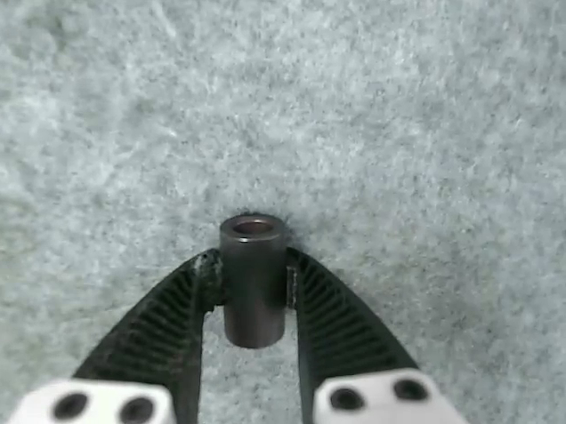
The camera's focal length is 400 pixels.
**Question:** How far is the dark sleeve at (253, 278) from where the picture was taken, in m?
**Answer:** 0.106 meters

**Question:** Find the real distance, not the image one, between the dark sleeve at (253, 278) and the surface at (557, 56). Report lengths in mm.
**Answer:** 104 millimeters

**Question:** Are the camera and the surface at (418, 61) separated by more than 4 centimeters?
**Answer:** yes

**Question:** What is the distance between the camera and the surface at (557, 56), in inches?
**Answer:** 4.4 inches

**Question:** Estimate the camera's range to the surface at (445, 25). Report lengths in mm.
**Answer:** 107 millimeters

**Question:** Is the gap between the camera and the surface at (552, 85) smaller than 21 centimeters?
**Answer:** yes

